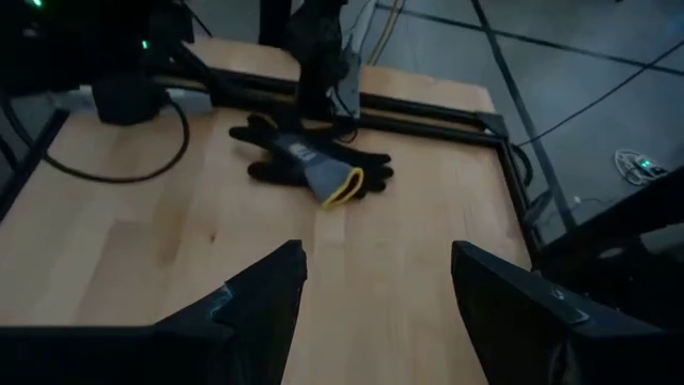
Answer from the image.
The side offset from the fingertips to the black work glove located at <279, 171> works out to 11 centimetres to the left.
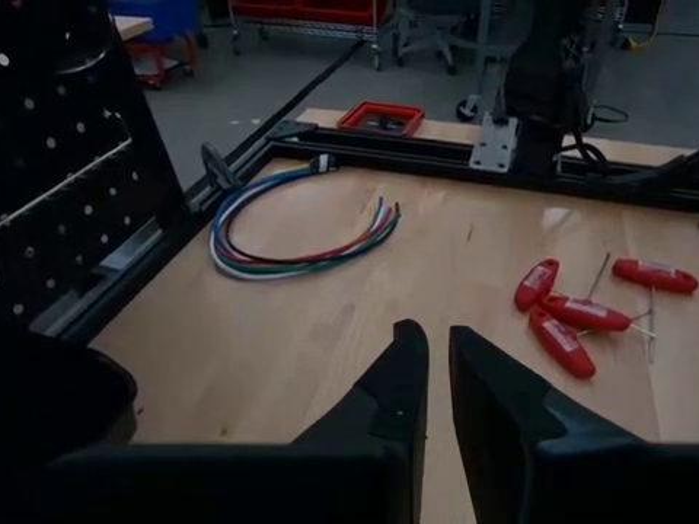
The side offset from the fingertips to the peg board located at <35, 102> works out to 29 centimetres to the left.
